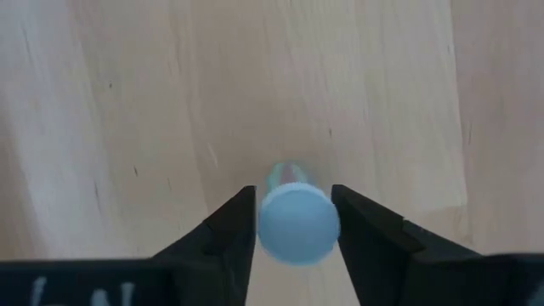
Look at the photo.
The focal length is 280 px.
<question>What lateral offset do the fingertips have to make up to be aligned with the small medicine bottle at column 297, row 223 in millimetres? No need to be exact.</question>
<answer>left by 3</answer>
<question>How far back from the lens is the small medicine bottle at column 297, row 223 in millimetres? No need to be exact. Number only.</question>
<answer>83</answer>
